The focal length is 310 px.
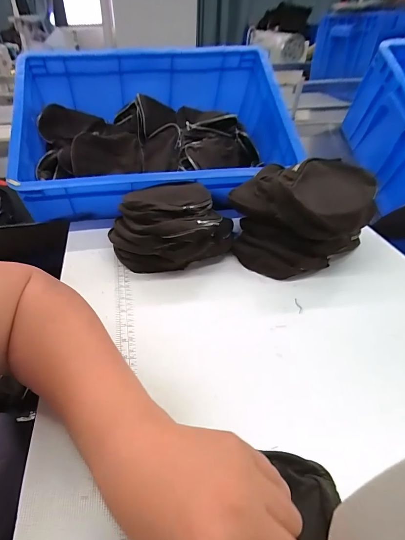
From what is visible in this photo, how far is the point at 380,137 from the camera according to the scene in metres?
0.873

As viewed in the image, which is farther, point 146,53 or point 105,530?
point 146,53

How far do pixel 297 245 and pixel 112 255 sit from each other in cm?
27.9

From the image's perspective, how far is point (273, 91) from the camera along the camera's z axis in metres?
0.707

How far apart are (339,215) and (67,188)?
1.393 ft

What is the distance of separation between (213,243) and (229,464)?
0.343 metres

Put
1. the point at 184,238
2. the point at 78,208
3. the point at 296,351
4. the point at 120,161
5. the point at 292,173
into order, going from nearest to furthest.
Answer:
the point at 296,351 → the point at 184,238 → the point at 292,173 → the point at 78,208 → the point at 120,161

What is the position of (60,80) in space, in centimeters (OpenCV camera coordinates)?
(-30.3, -39.7, 68.2)

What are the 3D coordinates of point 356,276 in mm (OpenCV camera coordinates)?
(224, 13, 486)

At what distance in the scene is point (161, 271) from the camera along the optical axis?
46.3cm

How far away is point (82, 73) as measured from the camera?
28.38 inches

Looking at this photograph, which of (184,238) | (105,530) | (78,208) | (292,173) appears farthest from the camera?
(78,208)

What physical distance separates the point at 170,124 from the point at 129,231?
293mm

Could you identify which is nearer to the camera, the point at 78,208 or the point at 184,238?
the point at 184,238

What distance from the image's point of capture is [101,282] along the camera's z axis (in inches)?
17.32

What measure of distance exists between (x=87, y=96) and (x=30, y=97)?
15.0 centimetres

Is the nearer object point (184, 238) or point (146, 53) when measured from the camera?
point (184, 238)

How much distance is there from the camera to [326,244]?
0.476 m

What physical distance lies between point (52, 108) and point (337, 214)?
0.631 meters

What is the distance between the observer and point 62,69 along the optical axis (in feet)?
2.193

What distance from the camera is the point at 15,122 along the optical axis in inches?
20.65

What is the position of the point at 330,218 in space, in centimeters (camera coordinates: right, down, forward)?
(17.3, -6.7, 45.9)

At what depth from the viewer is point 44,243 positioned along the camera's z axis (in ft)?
1.910
